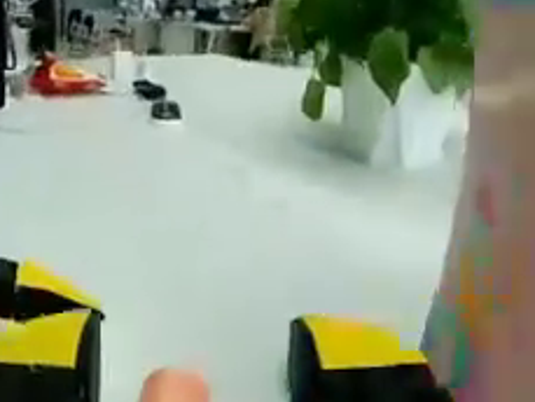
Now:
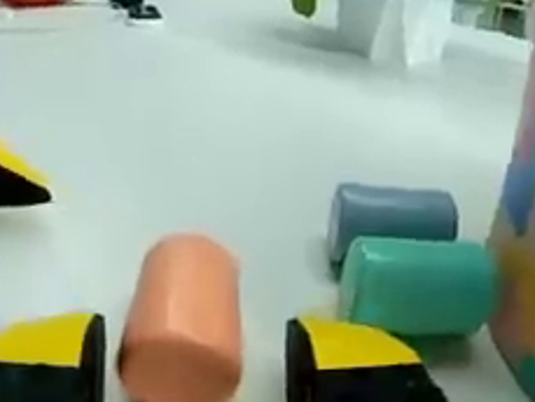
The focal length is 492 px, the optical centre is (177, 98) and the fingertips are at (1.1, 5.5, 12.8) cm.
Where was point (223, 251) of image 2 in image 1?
[203, 383]
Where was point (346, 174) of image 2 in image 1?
[323, 294]
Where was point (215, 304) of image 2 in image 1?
out of view
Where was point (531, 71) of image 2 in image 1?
[449, 253]
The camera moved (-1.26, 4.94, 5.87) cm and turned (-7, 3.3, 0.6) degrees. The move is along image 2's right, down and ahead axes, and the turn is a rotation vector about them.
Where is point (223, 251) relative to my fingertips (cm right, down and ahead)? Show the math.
Match in image 1: (203, 383)
Lens distortion: too large to triangulate
Estimated depth ≈ 13.4 cm
Right of the camera = (x - centre x) · depth / focal length = (223 - 177) · 13.4 / 492 = 1.3 cm
Down from the camera = (y - centre y) · depth / focal length = (251 - 98) · 13.4 / 492 = 4.2 cm
From the fingertips = (right, down, depth) - fingertips = (1.3, 4.2, 13.4) - (1.1, 5.5, 12.8) = (0.2, -1.3, 0.6) cm
Between the fingers? maybe
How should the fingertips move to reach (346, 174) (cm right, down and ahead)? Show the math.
Match in image 1: (323, 294)
Lens distortion: too large to triangulate
Estimated depth ≈ 24.3 cm
Right of the camera ≈ 8.8 cm
Down from the camera ≈ 3.9 cm
From the fingertips = (right, down, depth) - fingertips = (8.8, 3.9, 24.3) - (1.1, 5.5, 12.8) = (7.7, -1.6, 11.5) cm
Between the fingers? no
